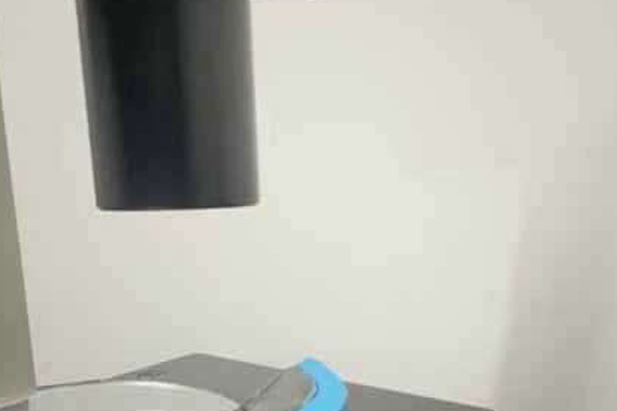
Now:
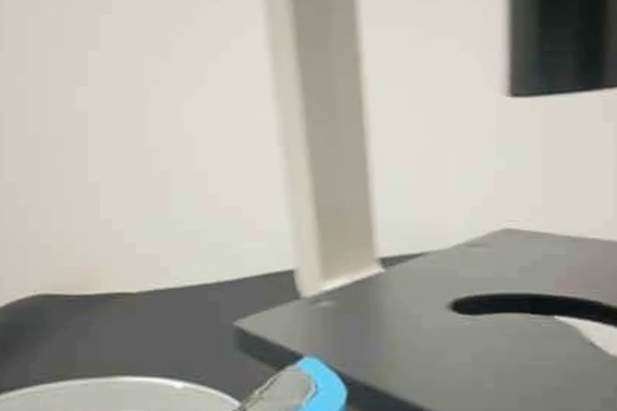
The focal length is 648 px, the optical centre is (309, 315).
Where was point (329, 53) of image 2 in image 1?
out of view
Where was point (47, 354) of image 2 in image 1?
out of view
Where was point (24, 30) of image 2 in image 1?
out of view
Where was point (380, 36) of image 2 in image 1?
hidden
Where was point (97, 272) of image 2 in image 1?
out of view
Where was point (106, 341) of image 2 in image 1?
out of view
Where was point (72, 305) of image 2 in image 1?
out of view
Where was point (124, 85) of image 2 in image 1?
out of view
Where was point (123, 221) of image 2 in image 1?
out of view
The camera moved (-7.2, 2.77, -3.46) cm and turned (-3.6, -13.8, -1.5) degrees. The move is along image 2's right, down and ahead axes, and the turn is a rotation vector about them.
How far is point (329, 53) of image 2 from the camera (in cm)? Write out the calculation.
In image 1: out of view, so can't triangulate
Depth ≈ 27.7 cm
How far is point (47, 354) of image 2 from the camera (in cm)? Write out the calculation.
In image 1: out of view, so can't triangulate
Depth ≈ 56.7 cm
